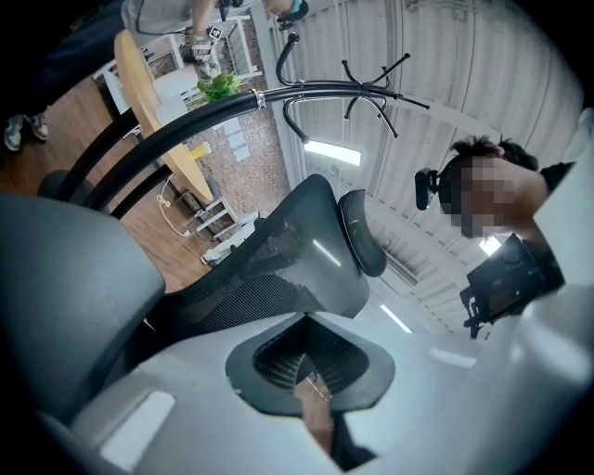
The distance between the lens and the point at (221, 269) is 0.7 feet.
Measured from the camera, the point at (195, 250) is 5.8 feet away.
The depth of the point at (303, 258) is 1.0 feet.
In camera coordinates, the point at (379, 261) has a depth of 1.6 feet.
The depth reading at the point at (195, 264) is 5.0 feet.
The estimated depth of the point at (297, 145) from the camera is 8.2 feet.
